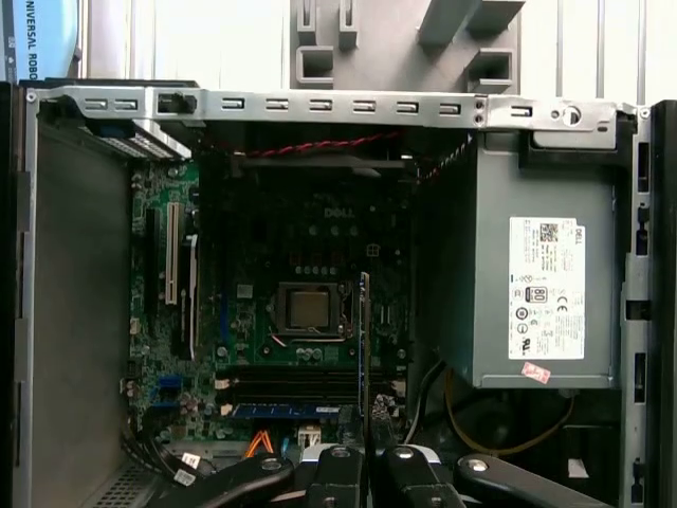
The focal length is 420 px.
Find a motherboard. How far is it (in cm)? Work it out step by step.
Location: (250, 264)
Endpoints: (131, 298), (409, 310)
Apparent size = √((409 − 131)² + (310 − 298)²) = 278 px
Actual size ≈ 24.2 cm
Depth = focal length × actual size / apparent size = 420 × 24.2 / 278 = 36.6 cm
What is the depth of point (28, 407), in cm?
21.4
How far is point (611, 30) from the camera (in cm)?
38.6
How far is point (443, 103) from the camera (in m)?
0.213
